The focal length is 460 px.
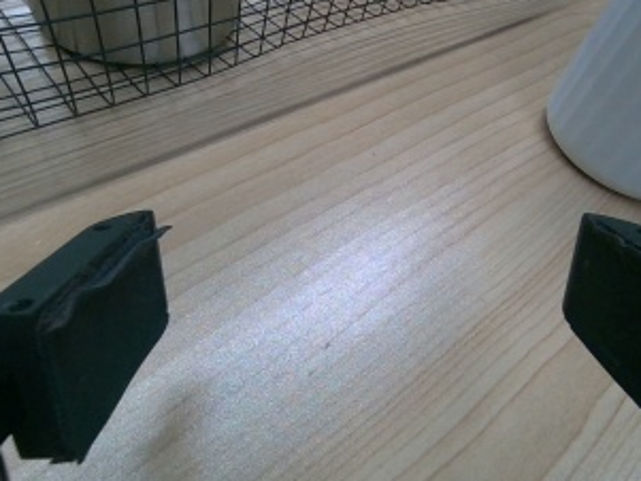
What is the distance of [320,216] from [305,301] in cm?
3.5

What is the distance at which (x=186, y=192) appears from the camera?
16.3 cm

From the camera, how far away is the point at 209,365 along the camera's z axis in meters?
0.13

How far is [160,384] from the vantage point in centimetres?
12.5

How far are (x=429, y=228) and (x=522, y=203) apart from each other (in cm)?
4.6

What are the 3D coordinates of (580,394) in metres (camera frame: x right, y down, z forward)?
(0.080, 0.048, 0.139)

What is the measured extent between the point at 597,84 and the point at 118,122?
188 mm

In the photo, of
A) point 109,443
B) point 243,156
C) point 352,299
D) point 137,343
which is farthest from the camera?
point 243,156

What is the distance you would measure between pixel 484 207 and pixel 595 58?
75 mm

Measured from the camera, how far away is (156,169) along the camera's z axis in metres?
0.17

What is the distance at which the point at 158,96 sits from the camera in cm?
18.9

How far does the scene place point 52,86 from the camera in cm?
18.1

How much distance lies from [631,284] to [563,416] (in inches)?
3.17

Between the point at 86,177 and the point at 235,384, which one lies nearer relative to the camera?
the point at 235,384

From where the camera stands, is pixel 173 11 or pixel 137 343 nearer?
pixel 137 343

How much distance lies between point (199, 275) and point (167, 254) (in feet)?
0.04

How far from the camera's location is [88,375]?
74 mm

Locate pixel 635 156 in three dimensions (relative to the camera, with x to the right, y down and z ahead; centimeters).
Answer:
(12.5, -3.3, 17.8)

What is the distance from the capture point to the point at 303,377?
131 millimetres

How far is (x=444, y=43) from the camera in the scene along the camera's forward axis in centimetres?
24.6

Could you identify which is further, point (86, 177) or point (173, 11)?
point (173, 11)

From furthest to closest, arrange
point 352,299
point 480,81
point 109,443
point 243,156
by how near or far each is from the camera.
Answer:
point 480,81
point 243,156
point 352,299
point 109,443

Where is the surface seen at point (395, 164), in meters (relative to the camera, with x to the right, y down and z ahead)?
(0.030, -0.030, 0.186)
